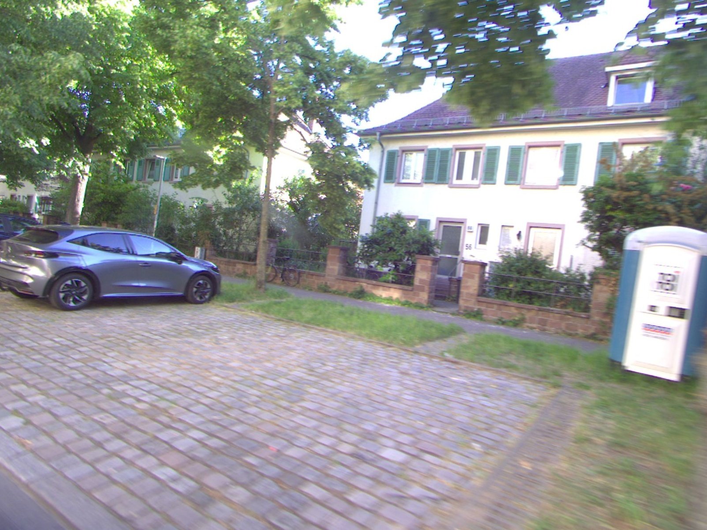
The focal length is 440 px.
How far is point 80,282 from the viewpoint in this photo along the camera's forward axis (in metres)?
7.84

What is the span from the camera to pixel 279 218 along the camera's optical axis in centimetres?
2412

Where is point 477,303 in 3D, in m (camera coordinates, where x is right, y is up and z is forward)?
(3.44, -1.03, 11.85)

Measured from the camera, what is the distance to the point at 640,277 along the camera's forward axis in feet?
20.8

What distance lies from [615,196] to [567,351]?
374cm

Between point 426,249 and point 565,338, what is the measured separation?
5.16m

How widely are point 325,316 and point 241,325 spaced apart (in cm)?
187

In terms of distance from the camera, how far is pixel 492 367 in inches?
258

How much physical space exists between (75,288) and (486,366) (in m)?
6.98

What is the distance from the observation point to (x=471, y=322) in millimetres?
11077

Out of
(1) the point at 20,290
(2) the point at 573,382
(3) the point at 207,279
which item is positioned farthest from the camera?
(3) the point at 207,279

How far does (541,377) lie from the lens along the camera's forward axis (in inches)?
245

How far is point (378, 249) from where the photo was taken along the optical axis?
14.1m

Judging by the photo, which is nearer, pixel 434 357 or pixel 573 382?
pixel 573 382

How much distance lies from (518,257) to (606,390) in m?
7.01

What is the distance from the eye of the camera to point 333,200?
1209cm

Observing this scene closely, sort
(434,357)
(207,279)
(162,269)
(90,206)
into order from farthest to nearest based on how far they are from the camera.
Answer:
(90,206)
(207,279)
(162,269)
(434,357)

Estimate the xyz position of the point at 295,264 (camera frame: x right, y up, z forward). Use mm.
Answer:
(-2194, 13, 16885)

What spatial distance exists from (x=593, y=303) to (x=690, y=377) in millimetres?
4645

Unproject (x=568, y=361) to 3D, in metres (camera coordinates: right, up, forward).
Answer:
(3.62, -1.57, 7.09)

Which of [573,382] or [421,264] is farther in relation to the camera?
[421,264]

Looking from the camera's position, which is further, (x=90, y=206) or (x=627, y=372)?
(x=90, y=206)

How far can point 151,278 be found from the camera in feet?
29.5
